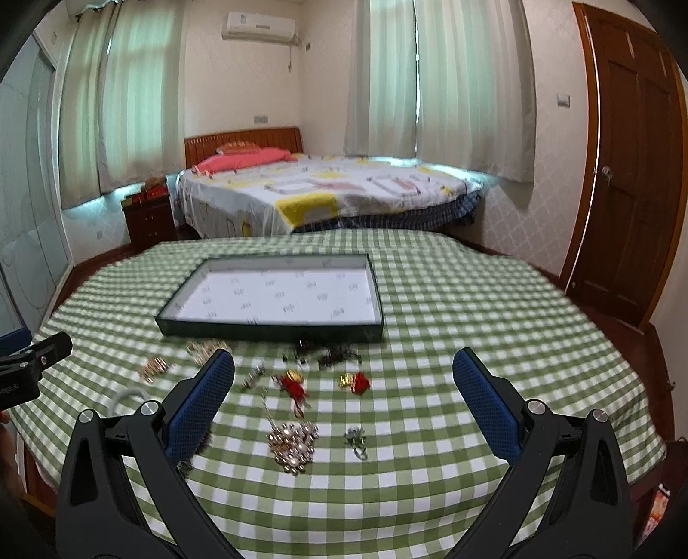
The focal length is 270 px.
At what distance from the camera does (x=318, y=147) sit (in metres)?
2.727

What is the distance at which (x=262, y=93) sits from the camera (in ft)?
7.854

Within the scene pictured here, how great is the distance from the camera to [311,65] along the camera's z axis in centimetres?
231.7

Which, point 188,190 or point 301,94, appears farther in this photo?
point 301,94

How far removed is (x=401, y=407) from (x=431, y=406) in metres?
0.033

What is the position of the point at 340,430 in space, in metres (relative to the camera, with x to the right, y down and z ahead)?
(-0.004, 0.151, 0.229)

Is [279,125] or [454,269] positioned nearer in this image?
[454,269]

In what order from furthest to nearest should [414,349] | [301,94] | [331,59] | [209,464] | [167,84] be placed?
[301,94]
[331,59]
[167,84]
[414,349]
[209,464]

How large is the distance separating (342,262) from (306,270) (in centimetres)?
7.3

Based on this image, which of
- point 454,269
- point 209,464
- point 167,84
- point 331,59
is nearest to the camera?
point 209,464

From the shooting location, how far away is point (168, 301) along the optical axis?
36.2 centimetres

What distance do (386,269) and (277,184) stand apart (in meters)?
0.740

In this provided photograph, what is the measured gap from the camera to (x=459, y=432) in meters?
0.216

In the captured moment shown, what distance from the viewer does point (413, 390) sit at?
0.892 ft

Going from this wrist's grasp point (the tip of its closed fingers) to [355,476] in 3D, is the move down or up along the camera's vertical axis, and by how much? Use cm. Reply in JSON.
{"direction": "down", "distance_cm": 13.8}

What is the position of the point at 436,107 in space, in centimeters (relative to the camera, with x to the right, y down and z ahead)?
(65.6, -120.5, 151.6)

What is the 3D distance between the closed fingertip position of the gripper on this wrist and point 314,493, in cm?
15.4

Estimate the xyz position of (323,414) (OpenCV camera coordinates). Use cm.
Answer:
(-2.2, 14.1, 24.6)

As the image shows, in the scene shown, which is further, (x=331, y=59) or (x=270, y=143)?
(x=270, y=143)

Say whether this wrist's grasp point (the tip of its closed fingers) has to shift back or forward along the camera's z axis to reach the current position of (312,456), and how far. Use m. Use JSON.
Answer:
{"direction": "forward", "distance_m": 0.073}

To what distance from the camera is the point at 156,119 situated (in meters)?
1.694

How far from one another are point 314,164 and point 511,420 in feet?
6.670

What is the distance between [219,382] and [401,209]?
1.117 metres

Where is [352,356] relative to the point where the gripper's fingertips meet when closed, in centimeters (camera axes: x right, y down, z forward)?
(0.9, 6.3, 19.2)

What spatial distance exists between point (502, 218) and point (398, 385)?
5.640 feet

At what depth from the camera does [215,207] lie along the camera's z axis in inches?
46.92

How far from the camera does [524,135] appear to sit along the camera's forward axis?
3.804 ft
